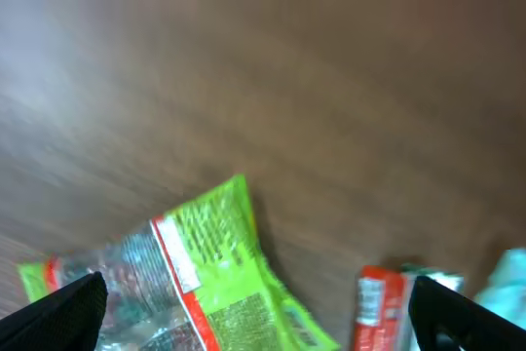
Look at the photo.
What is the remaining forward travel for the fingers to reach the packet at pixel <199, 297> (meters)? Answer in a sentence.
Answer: Along the tool axis, the packet at pixel <199, 297> sits beyond the tool tip by 0.082 m.
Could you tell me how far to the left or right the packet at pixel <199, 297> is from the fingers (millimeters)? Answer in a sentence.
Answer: To line the gripper up with the packet at pixel <199, 297>, it needs to move 39 mm left.
